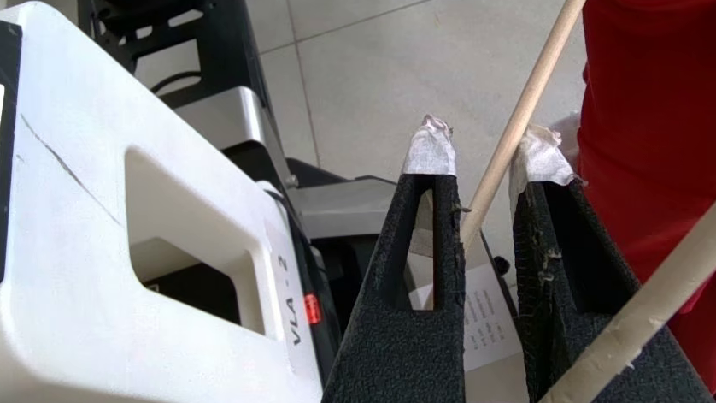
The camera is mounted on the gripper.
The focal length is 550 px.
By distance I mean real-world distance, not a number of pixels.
Find the distance between the spot at pixel (75, 393) and the spot at pixel (101, 42).
Approx. 0.426m
I want to know how far the spot at pixel (104, 95) is from the camera.
Approx. 0.234m
The spot at pixel (117, 174) nearer to the lens than the spot at pixel (15, 368)? Yes or no?
No
